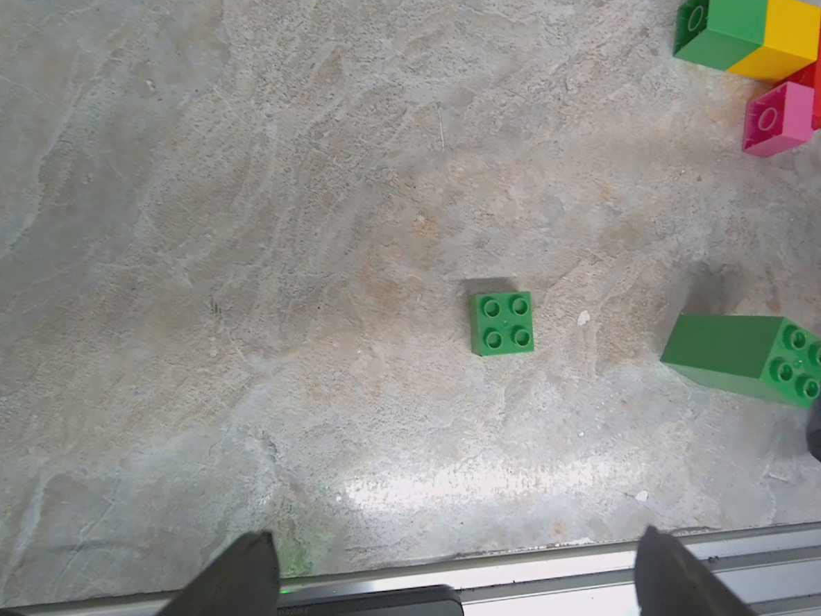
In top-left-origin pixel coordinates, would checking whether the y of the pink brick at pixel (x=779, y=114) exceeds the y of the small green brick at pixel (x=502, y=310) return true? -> No.
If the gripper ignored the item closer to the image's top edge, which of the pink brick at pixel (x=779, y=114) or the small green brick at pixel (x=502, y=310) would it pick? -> The small green brick.
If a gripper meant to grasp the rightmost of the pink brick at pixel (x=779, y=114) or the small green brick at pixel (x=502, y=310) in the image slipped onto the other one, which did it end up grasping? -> The small green brick.
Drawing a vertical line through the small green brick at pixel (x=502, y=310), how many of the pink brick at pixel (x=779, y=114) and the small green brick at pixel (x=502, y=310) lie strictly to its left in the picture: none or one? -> None.
